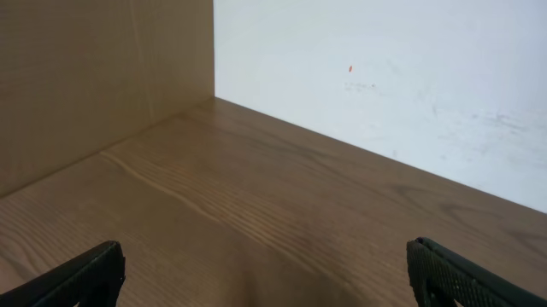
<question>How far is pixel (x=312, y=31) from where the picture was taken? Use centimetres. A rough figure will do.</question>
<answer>58 cm</answer>
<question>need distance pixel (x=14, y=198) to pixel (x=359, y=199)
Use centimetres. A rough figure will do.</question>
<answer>55 cm</answer>
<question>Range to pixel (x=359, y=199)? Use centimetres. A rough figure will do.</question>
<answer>50 cm</answer>
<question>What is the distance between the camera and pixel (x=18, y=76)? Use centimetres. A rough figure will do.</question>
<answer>39 cm</answer>
